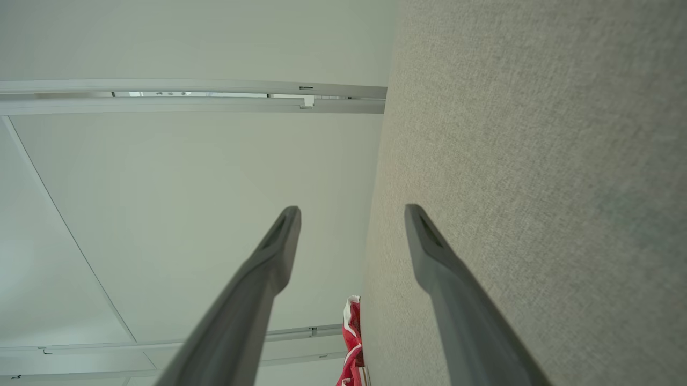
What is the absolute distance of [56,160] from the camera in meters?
0.641

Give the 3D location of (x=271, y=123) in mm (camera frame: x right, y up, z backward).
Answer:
(-176, 168, -644)

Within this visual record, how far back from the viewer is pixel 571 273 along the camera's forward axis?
119 millimetres

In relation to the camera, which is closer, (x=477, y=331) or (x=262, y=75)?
(x=477, y=331)

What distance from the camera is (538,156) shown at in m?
0.135

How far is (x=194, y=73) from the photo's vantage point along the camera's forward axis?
0.583m

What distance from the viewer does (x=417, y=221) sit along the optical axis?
10.0 centimetres

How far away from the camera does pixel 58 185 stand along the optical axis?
0.664 metres

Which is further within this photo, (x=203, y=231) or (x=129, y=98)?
(x=203, y=231)

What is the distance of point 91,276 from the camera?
2.444 feet

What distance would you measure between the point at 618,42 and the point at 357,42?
558 millimetres

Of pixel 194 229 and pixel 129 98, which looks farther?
pixel 194 229

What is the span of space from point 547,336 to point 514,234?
5.3 centimetres

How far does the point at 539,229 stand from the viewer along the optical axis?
135 millimetres

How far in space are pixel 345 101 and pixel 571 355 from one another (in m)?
0.603

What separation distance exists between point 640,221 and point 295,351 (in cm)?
114.5

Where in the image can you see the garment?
(351, 342)

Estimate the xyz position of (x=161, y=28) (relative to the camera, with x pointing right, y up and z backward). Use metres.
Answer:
(-0.377, 0.341, -0.529)
